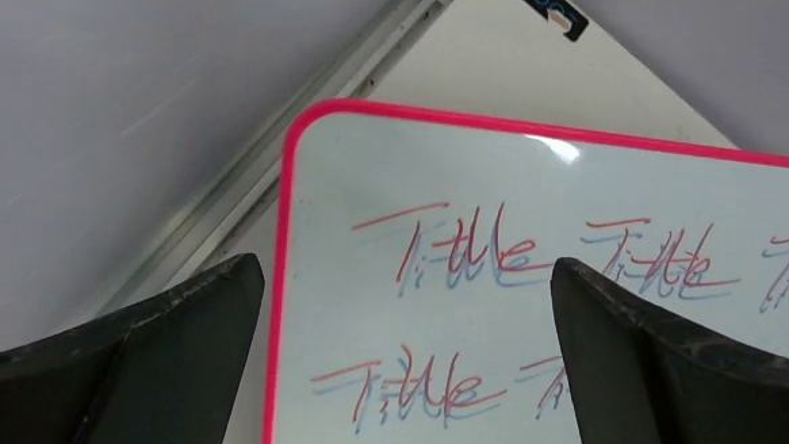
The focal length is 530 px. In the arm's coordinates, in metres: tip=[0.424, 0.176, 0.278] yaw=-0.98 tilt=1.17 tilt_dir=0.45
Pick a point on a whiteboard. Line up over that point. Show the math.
Whiteboard: at (420, 410)
Spot straight below the gripper: (338, 305)
Error right in the picture ≈ 0.055 m
Error up in the picture ≈ -0.055 m
Picture right, in the arm's axes = (cos(yaw), sin(yaw)) = (cos(-0.98), sin(-0.98)) = (0.557, -0.830)
Picture up, in the arm's axes = (-sin(yaw), cos(yaw)) = (0.830, 0.557)
Move = error right × picture right + error up × picture up = 0.055 × (0.557, -0.830) + (-0.055) × (0.830, 0.557) = (-0.015, -0.076) m
Goal = tip + move = (0.424, 0.176) + (-0.015, -0.076) = (0.409, 0.100) m
Length of the move = √((-0.015)² + (-0.076)²) = 0.077 m
Already lined up (within 0.02 m)? 0.077 ≥ 0.02, so no
